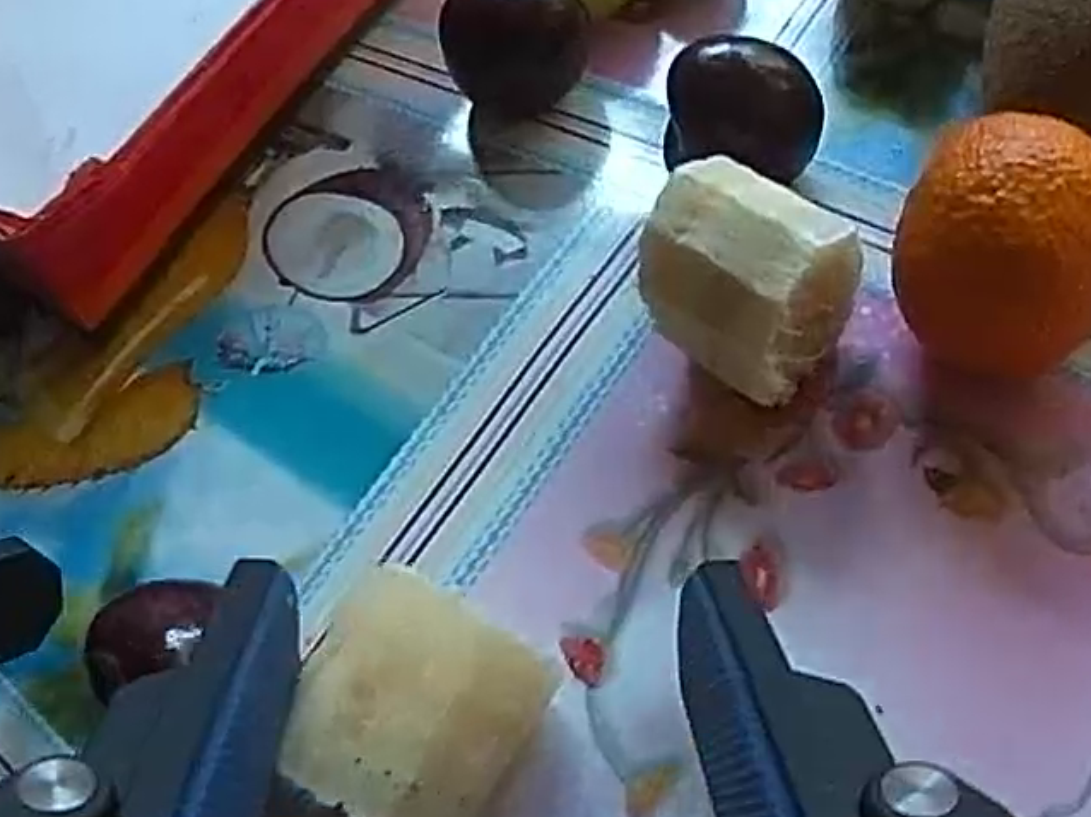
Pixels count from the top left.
How wide is the pale fruit chunk, for grasping purposes? No need to be exact. Reply in plain English.

Best guess: 3 cm.

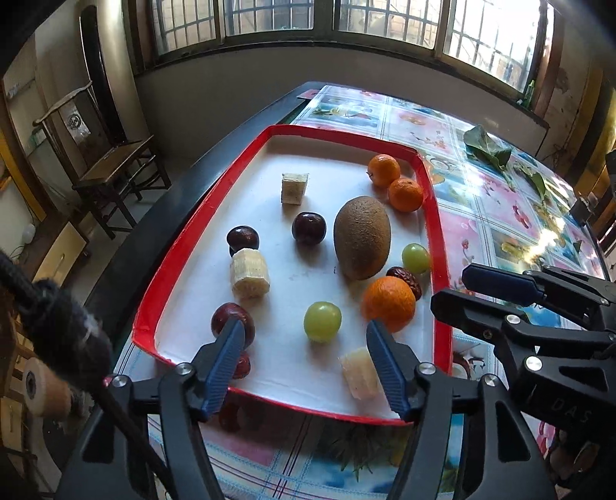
How wide is the fuzzy brown egg-shaped kiwi, for grasping purposes? No need to be exact. Reply in plain English.

Best guess: 4 cm.

